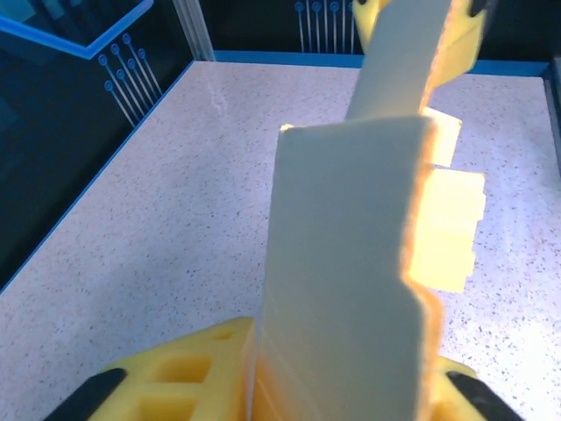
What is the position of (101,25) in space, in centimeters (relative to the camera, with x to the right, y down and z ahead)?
(-30.9, -31.8, 58.3)

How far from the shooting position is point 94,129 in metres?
0.604

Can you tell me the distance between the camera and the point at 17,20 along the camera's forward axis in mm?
466

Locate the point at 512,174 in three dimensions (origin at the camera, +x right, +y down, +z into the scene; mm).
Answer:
(322, -49, 469)

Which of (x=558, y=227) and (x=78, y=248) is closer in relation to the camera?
(x=558, y=227)

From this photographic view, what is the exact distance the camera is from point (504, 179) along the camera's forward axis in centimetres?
46.7

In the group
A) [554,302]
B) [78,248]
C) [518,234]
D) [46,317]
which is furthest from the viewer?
[78,248]

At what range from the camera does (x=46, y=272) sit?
48.6 centimetres

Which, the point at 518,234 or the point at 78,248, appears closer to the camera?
the point at 518,234

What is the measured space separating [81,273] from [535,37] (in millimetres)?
838

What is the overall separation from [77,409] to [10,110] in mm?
571

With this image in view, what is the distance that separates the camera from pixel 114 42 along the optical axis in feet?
2.014

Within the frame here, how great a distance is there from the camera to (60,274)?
1.577 ft

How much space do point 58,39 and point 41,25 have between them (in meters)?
0.028

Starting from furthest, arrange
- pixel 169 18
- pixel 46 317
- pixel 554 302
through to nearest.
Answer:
pixel 169 18 > pixel 46 317 > pixel 554 302

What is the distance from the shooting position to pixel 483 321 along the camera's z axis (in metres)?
0.360

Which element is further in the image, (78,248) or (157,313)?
(78,248)

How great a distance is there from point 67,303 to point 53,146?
25.4 cm

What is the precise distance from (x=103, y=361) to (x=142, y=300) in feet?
0.261

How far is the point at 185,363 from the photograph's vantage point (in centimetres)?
7.1

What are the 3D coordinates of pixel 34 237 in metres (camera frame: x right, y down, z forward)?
(-0.387, 0.043, 0.531)

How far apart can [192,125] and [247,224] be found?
0.270 m

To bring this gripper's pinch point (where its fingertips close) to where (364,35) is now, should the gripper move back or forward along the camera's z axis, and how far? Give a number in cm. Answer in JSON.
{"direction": "forward", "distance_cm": 4.8}

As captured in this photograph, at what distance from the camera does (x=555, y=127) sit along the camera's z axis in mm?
512

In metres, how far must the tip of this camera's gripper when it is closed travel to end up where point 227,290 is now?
0.349

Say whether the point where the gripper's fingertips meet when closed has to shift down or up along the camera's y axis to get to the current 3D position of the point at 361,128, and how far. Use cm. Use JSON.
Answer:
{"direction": "up", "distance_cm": 4.8}

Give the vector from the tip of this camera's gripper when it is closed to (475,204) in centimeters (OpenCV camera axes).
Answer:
(13.8, -3.8, 14.9)
